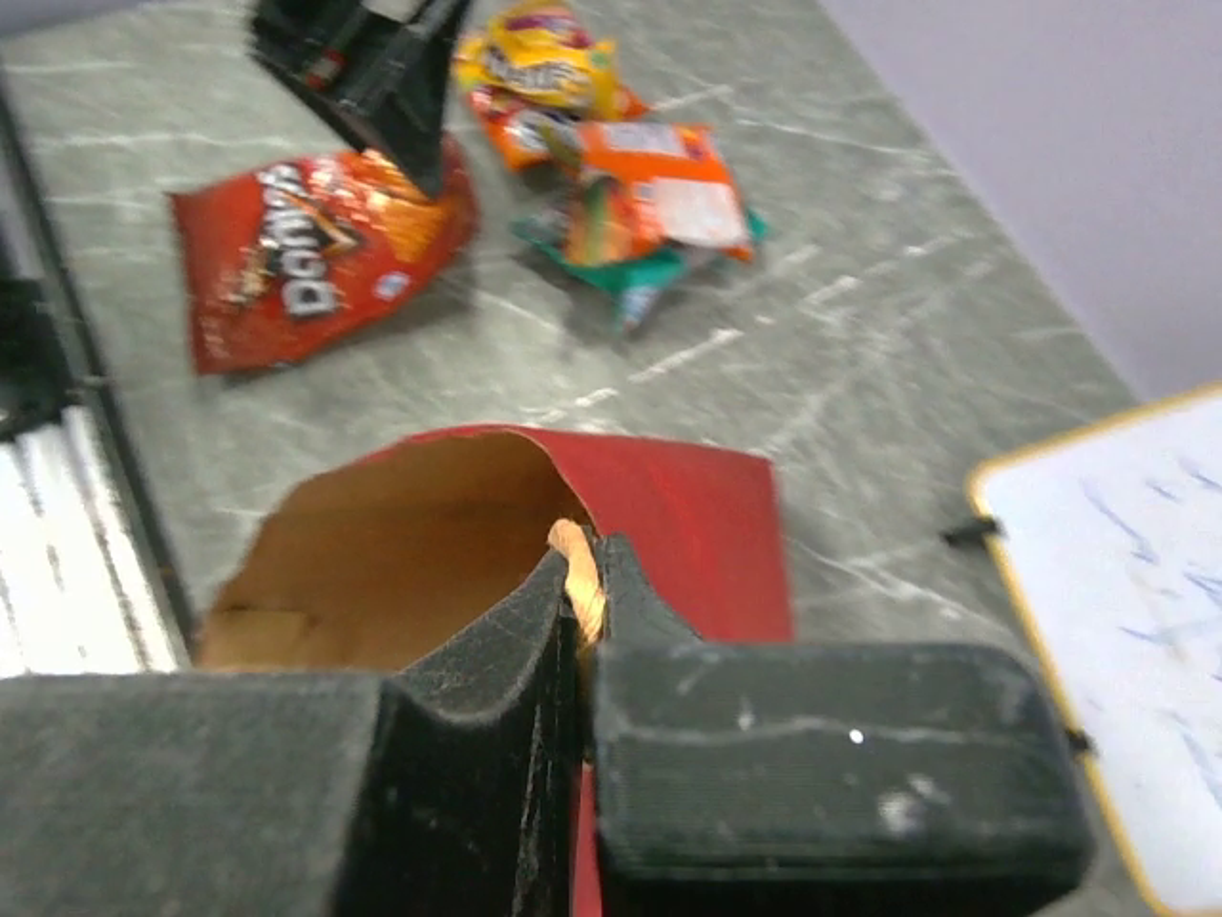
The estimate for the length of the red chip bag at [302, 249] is 21.2 cm.
